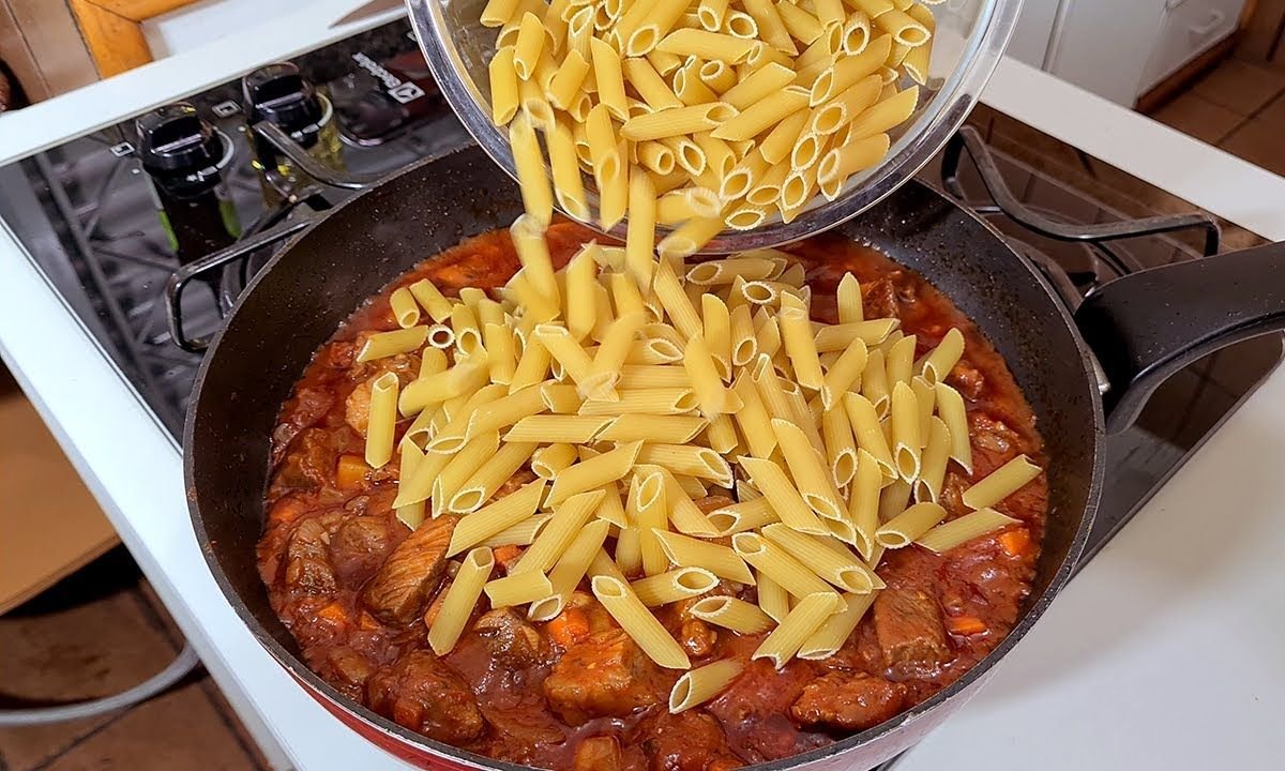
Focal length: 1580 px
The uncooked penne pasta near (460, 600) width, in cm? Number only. 1.1
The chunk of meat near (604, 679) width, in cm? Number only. 2.8
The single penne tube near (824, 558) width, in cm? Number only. 1.2
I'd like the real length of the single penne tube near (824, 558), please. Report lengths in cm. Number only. 4.2
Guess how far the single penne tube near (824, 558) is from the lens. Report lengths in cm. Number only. 54.6
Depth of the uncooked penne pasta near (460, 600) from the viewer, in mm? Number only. 548
